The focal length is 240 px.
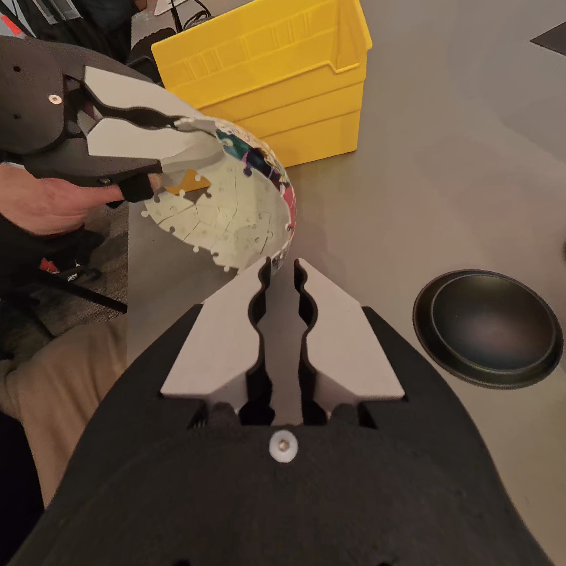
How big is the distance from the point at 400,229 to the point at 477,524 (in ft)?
0.756

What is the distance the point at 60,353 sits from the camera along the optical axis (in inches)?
11.43

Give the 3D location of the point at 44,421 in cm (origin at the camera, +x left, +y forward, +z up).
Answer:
(24.3, 24.2, -14.1)

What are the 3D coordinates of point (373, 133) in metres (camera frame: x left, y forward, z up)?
(-0.114, 0.297, 0.187)

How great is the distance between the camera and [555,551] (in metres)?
0.128

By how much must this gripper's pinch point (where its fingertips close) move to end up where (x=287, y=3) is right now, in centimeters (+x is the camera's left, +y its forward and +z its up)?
(-0.5, 15.8, 35.1)

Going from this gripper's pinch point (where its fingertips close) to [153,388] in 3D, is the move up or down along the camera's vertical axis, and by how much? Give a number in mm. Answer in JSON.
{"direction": "down", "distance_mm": 43}

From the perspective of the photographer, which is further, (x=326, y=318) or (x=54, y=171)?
(x=54, y=171)

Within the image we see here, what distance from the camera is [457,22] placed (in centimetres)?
34.5

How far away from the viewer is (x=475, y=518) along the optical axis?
4.1 cm

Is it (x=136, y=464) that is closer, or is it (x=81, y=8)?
(x=136, y=464)

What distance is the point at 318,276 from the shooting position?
115 mm

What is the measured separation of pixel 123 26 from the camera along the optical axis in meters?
1.303

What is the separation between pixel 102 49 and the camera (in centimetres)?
131.2

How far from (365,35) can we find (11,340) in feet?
6.477

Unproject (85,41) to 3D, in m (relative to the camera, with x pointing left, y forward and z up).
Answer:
(1.023, 1.227, 1.249)

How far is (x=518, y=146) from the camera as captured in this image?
23.6 cm

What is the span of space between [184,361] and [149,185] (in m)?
0.168

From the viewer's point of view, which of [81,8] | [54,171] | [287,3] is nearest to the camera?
[54,171]

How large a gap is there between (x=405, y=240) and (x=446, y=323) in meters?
0.087

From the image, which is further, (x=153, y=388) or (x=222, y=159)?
(x=222, y=159)

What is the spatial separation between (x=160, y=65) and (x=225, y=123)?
1.157 ft

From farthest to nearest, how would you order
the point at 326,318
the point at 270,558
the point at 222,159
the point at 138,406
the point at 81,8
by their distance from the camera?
1. the point at 81,8
2. the point at 222,159
3. the point at 326,318
4. the point at 138,406
5. the point at 270,558

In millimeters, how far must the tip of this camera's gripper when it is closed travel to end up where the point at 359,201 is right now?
155

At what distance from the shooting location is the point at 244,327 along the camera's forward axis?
3.33 inches

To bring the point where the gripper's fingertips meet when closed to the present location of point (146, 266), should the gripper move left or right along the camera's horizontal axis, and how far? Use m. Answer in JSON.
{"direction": "left", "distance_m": 0.176}

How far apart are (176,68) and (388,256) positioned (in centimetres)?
43.2
